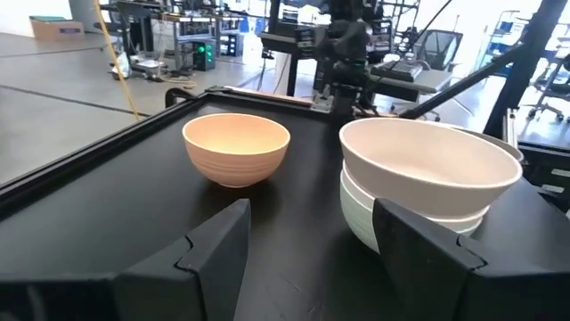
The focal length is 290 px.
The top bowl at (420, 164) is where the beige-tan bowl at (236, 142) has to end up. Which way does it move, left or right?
right

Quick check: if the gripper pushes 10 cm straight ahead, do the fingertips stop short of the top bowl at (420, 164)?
yes

